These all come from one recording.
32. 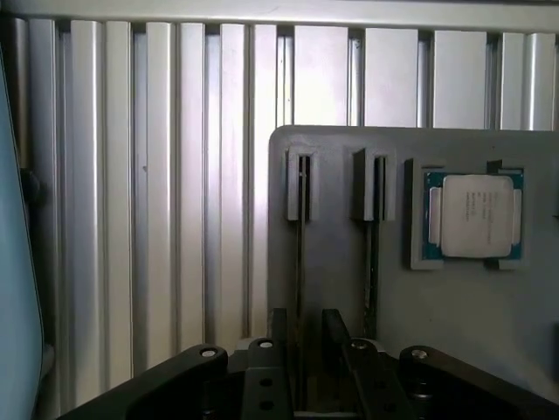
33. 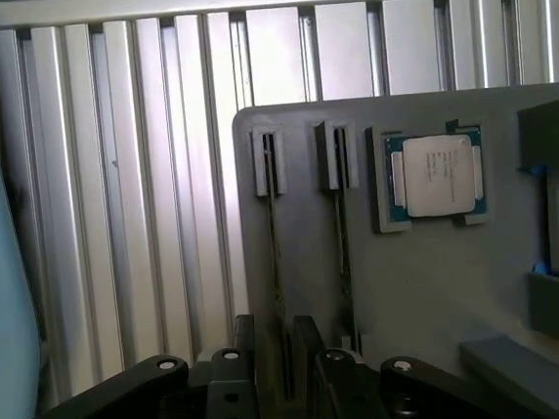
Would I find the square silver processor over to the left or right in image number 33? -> Right
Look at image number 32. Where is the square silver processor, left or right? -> Right
